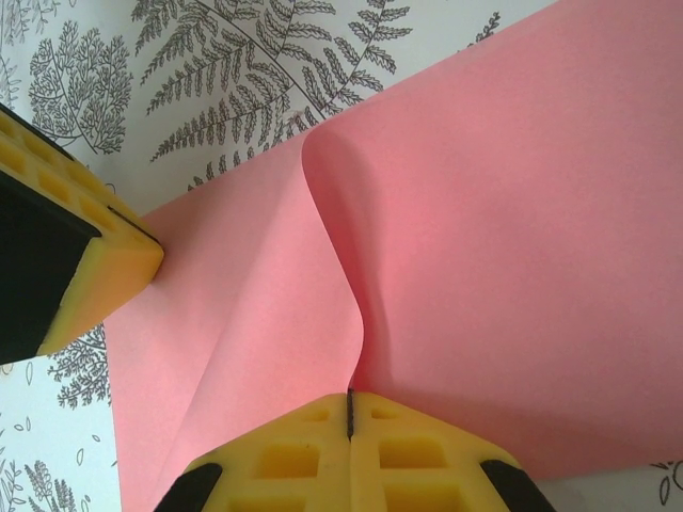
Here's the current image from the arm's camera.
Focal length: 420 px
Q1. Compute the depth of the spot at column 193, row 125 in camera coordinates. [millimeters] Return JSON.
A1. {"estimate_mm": 134}

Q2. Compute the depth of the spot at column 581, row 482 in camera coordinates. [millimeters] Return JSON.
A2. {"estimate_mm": 82}

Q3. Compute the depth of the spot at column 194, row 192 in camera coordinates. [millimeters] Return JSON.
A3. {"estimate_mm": 131}

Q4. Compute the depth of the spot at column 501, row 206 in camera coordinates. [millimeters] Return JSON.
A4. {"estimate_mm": 93}

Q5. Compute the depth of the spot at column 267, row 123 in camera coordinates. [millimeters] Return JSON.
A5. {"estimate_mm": 123}

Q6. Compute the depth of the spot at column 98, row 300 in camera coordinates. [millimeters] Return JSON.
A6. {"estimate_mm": 105}

